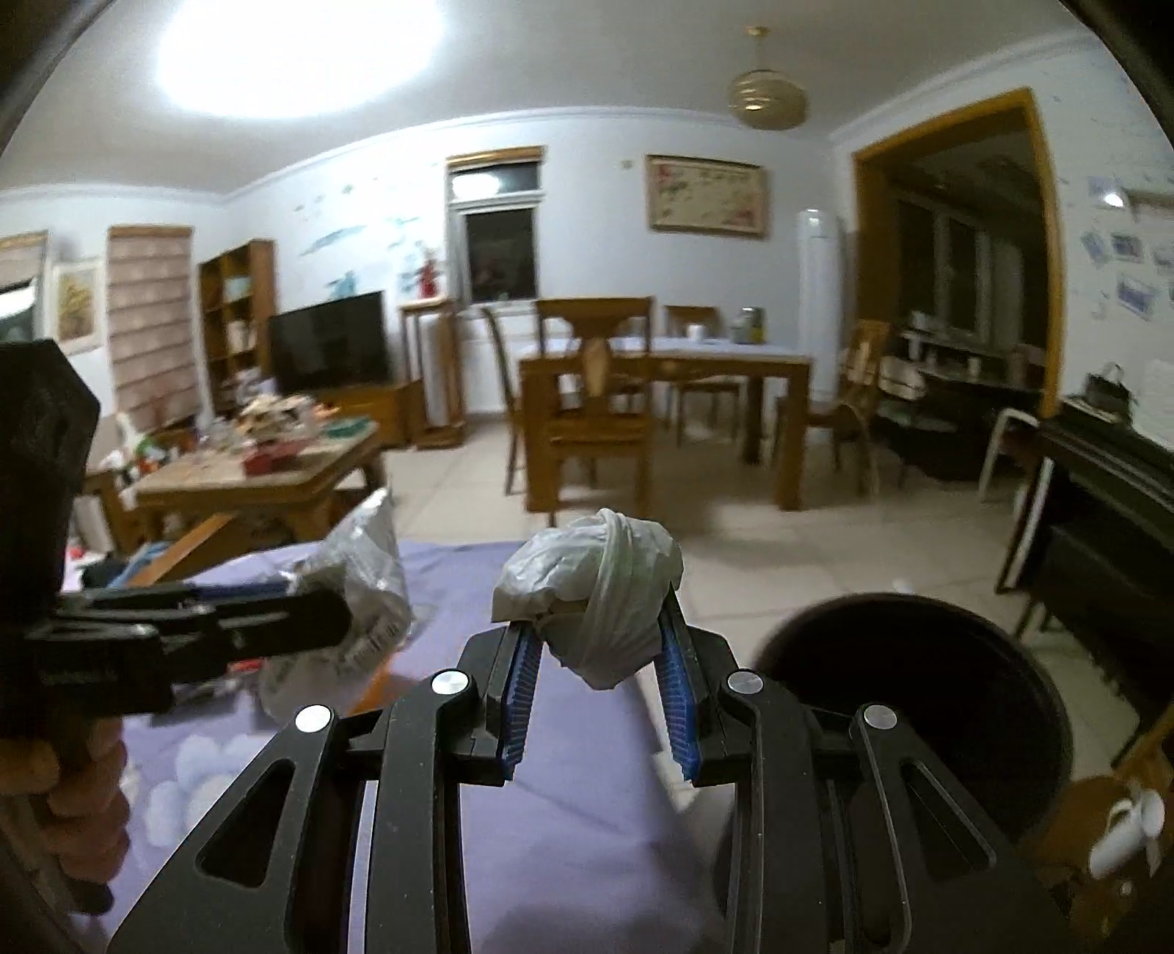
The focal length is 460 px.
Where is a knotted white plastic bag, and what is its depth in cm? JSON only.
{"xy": [595, 588], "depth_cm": 11.4}
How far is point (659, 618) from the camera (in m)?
0.116
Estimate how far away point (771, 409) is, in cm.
283.6
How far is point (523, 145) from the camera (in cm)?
280.0
